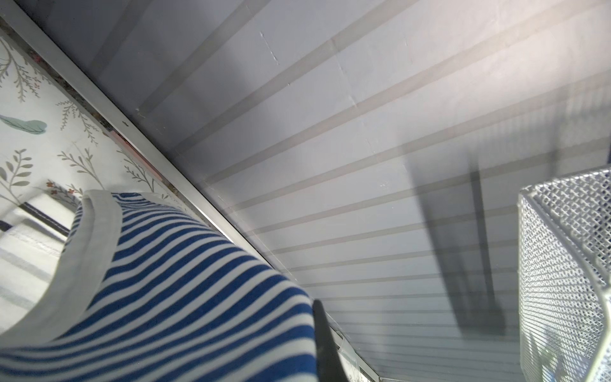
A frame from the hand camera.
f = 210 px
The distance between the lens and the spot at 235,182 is 31.1cm.
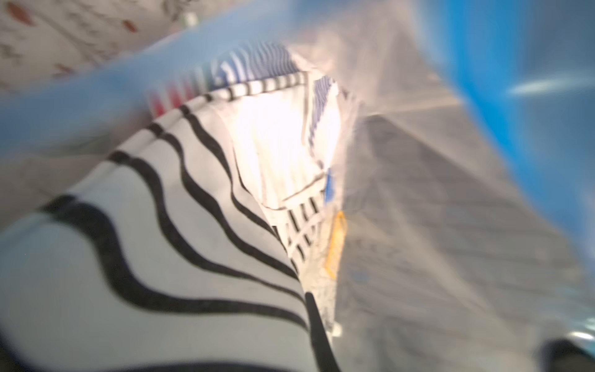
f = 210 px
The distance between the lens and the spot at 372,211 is 60.4cm.
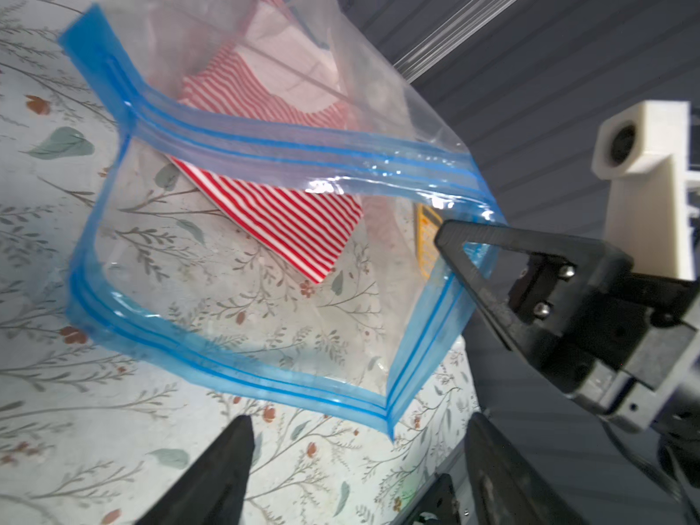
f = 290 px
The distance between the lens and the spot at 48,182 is 18.6cm.
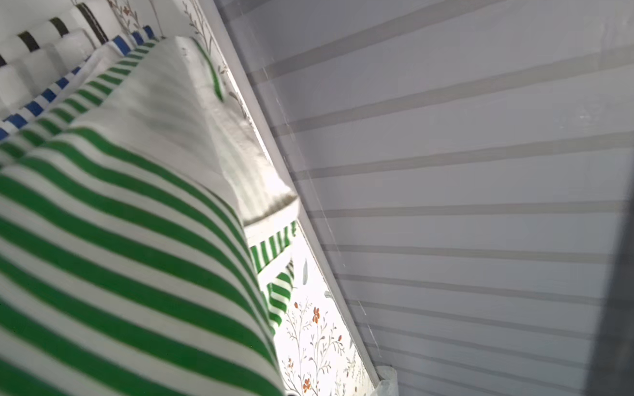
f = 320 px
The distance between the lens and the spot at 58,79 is 15.7cm.
